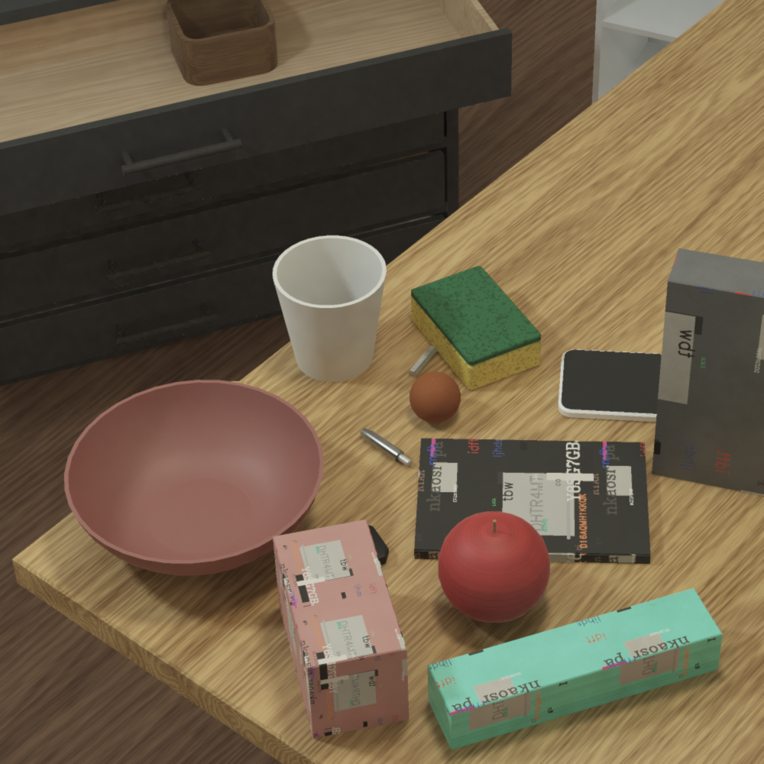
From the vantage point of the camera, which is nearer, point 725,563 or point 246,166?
point 725,563

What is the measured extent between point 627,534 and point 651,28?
1.424m

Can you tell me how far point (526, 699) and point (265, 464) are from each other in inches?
12.00

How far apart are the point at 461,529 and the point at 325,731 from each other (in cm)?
16.9

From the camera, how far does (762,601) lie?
1469mm

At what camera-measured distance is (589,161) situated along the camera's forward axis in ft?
6.092

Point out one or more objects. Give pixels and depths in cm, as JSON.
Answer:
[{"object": "box", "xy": [341, 629], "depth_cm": 136.5}, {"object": "book", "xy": [541, 490], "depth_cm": 154.4}]

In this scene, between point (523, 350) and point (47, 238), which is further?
point (47, 238)

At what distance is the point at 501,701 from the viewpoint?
136.5 centimetres

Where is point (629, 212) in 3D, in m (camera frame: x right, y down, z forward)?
(0.215, -0.147, 1.801)

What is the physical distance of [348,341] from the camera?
1617 millimetres

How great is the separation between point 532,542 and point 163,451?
313mm

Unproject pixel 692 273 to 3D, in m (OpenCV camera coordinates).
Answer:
(0.215, -0.076, 1.442)

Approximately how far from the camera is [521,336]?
5.368 ft

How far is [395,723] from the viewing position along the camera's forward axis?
4.589 ft

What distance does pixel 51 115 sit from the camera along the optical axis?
2.457 m

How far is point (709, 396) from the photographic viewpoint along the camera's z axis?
58.88 inches

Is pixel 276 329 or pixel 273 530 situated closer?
pixel 273 530
